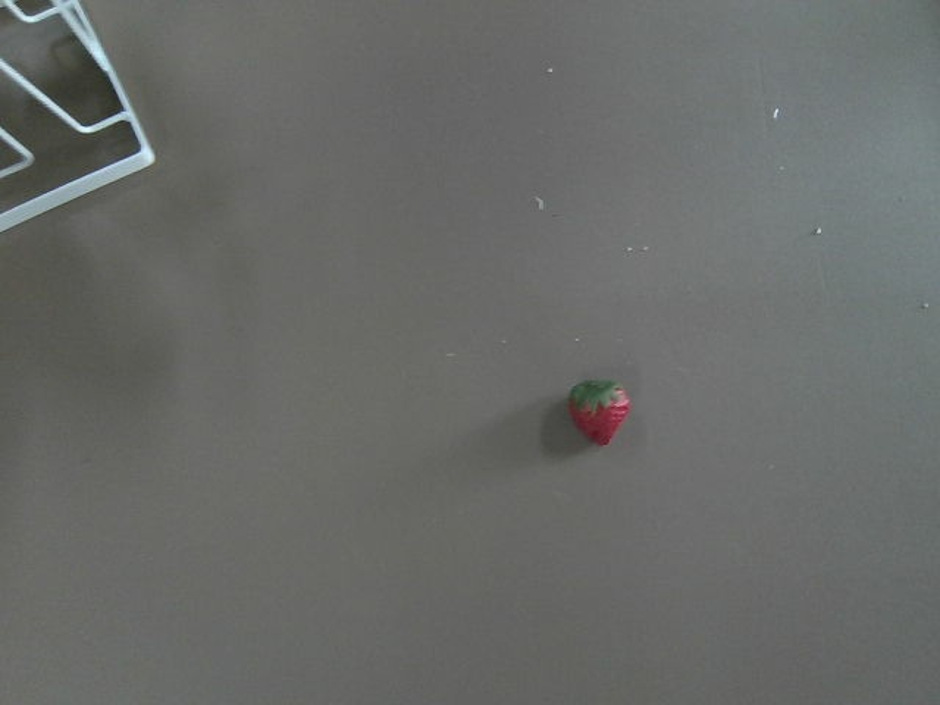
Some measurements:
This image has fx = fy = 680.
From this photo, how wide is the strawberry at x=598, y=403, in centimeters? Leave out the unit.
3.1
